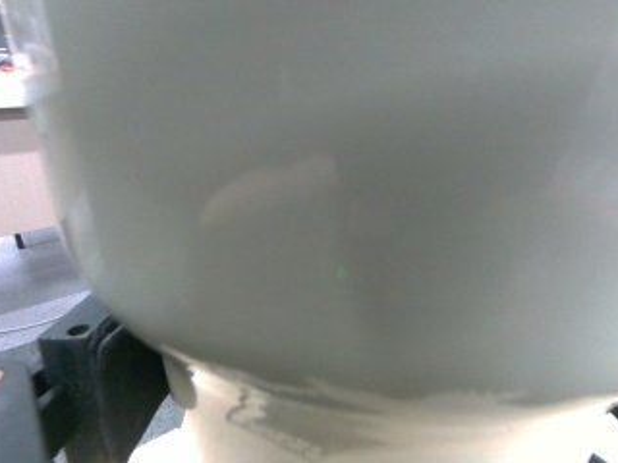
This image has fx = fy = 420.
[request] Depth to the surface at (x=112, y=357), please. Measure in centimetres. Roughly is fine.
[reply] 7
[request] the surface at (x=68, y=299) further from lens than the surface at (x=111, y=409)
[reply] Yep
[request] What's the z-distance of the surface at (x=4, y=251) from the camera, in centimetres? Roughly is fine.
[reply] 183
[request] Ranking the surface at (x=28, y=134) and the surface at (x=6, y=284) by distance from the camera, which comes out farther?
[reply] surface at (x=6, y=284)
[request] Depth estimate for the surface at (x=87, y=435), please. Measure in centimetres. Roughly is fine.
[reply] 7
